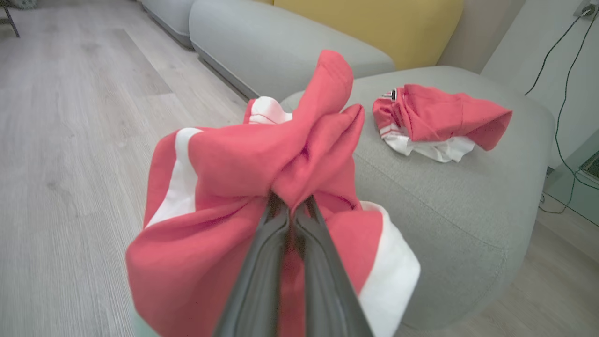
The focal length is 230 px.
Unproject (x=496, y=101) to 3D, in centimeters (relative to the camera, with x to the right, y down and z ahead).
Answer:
(67.0, -19.8, 74.4)

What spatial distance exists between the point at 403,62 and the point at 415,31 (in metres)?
0.135

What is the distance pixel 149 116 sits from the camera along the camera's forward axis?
92.8 centimetres

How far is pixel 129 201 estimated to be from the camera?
0.623m

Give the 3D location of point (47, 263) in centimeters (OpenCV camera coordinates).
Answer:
(-55.2, 22.9, 47.0)

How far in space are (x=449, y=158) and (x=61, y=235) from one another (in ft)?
2.820

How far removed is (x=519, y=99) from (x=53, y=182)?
1626 millimetres

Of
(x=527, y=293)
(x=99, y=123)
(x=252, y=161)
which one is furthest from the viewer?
(x=99, y=123)

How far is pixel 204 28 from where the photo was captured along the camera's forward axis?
1234mm

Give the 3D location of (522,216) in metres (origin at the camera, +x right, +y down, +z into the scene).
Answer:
(0.363, 0.091, 0.351)

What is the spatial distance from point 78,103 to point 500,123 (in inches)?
53.90

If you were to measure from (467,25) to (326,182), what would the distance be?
55.23 inches

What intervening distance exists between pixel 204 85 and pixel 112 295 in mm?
1028

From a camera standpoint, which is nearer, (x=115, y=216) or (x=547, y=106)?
(x=115, y=216)

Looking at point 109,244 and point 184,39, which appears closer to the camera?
point 109,244

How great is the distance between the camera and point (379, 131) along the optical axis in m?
0.421

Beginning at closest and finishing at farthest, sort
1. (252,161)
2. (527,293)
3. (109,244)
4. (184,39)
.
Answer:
(252,161) → (109,244) → (527,293) → (184,39)

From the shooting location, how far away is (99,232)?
1.784ft

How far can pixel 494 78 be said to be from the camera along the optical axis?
1144mm

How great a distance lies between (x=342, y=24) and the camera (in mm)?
1266

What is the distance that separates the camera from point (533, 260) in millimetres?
712

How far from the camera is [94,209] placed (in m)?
0.586

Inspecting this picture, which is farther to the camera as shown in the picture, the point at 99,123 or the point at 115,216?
the point at 99,123
